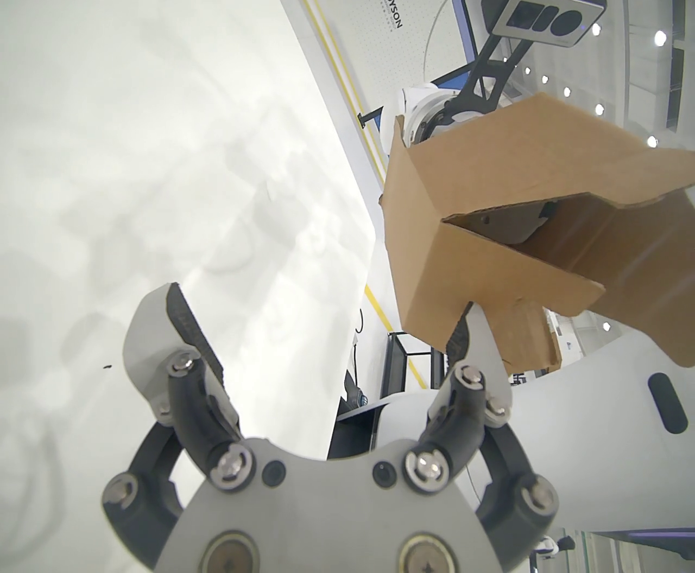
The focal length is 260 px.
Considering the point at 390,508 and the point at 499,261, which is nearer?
the point at 390,508

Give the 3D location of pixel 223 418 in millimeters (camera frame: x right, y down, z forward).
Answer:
(-30, 35, 70)

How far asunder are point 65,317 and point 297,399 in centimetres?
24.6

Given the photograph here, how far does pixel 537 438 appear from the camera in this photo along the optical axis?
0.345 metres

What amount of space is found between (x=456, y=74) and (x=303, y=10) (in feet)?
4.680

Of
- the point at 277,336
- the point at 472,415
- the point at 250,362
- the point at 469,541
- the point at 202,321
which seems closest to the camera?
the point at 469,541

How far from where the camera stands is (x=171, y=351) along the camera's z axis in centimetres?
7.8

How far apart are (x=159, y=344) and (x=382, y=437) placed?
580 mm

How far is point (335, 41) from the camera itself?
2.281 meters

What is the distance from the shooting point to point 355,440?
659 millimetres

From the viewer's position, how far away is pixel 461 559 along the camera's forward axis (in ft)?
0.147

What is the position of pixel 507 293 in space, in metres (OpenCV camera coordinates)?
(0.075, 0.001, 0.109)

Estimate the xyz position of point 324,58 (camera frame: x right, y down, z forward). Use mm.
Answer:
(-64, -2107, 2260)

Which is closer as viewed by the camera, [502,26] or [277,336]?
[502,26]

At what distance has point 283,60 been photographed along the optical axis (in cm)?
41.8

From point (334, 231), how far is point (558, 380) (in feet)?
1.443

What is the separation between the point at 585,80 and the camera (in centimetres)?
377.8

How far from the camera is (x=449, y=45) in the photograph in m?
2.071

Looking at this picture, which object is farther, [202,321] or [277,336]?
[277,336]

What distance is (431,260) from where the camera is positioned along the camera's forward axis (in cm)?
11.1

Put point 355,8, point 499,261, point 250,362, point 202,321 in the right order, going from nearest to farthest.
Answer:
point 499,261 < point 202,321 < point 250,362 < point 355,8

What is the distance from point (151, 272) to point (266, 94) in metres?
0.320

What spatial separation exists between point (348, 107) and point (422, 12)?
94.7 cm
